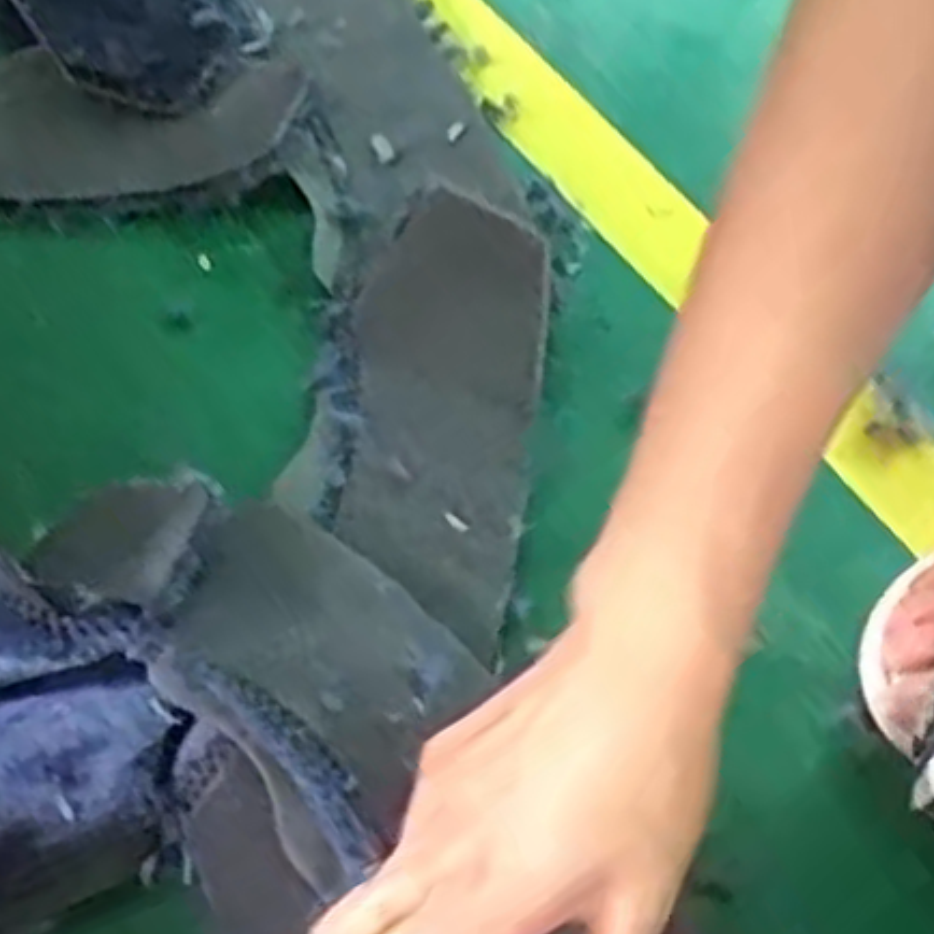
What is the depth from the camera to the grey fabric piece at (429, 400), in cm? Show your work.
Edges: (472, 200), (419, 603)
Real size across the line of sight ≈ 15.6 cm
Size in pixels = sqrt((472 - 419)^2 + (603 - 200)^2) = 406 px
Focal length ≈ 1380 px
Distance = focal length * real size / size in pixels = 1380 * 15.6 / 406 = 53.0 cm
